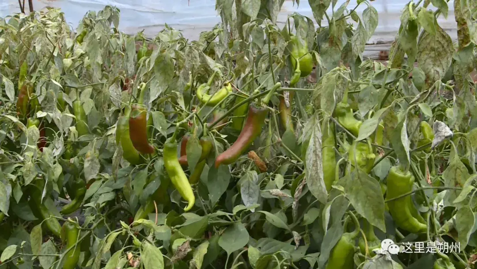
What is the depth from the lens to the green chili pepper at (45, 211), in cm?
120.8
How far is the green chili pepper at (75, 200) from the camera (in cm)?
131.5
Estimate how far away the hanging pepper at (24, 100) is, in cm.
143.7
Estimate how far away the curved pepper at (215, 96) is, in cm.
100.9
